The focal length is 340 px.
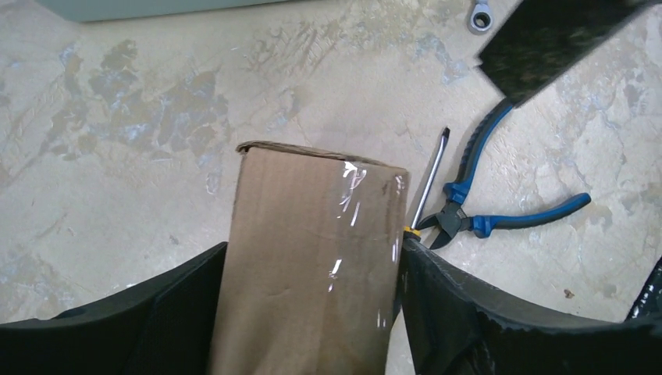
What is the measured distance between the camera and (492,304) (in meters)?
0.080

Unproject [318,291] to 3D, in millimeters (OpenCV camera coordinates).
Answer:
(-6, 34, 113)

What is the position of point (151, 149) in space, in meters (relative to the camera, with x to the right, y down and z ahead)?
(-0.169, -0.037, 0.305)

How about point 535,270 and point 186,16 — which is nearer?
point 535,270

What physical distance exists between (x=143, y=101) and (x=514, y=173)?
1.149 feet

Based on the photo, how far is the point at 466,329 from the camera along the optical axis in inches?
3.09

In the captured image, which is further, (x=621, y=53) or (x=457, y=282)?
(x=621, y=53)

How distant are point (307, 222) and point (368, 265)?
0.085 ft

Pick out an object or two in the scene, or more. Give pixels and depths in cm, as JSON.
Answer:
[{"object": "brown cardboard express box", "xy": [312, 202], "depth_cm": 11.5}]

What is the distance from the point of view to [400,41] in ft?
1.043

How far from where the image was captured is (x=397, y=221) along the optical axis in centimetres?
12.2

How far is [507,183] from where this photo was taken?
0.305 meters

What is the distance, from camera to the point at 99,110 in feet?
1.012

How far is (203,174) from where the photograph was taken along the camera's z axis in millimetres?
303

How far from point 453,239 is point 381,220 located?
202 millimetres

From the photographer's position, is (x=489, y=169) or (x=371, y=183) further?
(x=489, y=169)

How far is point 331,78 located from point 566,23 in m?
0.269

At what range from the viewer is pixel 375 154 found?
1.006 ft
